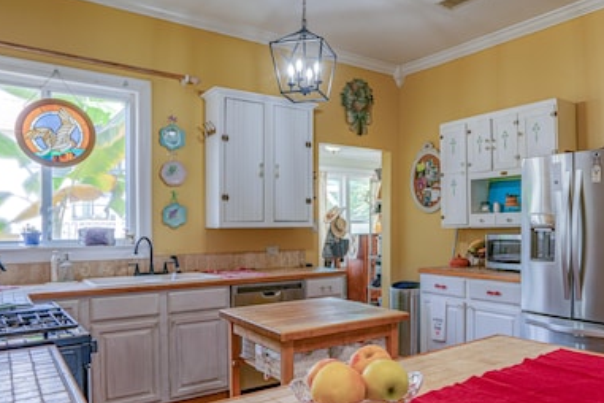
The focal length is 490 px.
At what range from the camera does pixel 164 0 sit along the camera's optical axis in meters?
3.98

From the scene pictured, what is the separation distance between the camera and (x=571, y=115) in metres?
3.47

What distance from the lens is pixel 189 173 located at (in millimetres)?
4212

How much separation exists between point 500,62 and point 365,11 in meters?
1.29

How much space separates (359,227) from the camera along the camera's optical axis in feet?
29.5

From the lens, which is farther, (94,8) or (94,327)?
(94,8)

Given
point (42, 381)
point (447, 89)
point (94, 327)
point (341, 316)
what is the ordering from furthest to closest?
point (447, 89) > point (94, 327) > point (341, 316) > point (42, 381)

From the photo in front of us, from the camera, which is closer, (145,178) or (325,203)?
(145,178)

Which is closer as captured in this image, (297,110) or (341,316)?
(341,316)

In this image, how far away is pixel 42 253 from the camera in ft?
12.1

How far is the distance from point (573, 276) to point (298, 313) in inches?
66.0

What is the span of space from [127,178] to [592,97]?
3606mm

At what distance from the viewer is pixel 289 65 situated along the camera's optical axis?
319cm

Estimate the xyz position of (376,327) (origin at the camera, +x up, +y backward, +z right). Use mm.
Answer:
(-601, -2260, 359)

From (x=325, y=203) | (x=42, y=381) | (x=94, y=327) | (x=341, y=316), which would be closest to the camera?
(x=42, y=381)

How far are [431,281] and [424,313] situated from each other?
304 mm

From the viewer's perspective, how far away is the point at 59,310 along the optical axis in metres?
2.22

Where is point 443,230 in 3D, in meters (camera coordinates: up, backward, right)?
(-0.29, -4.62, 1.39)

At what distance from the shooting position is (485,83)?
4310 mm

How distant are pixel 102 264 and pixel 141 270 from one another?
0.27 m

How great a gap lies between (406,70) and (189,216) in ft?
8.93

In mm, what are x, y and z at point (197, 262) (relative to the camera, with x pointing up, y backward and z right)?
(-512, -4177, -827)

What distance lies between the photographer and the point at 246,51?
4470mm
